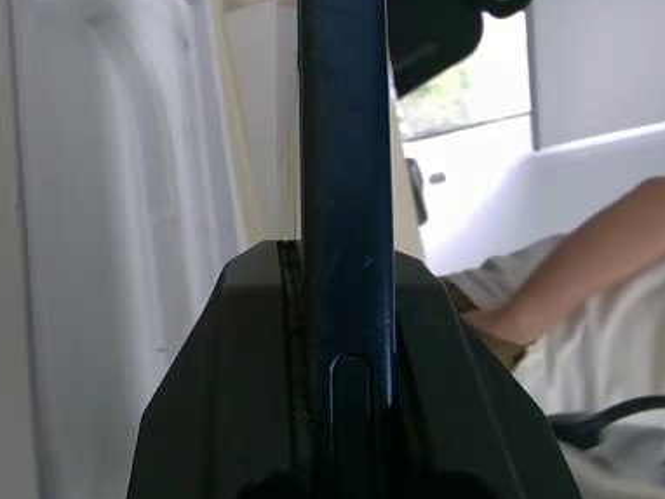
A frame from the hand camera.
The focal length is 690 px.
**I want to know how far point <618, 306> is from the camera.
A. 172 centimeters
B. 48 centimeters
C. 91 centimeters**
C.

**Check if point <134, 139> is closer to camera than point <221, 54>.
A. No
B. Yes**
B.

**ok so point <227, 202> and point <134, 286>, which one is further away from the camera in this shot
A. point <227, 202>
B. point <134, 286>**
A.

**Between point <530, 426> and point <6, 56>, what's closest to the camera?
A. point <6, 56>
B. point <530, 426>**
B.

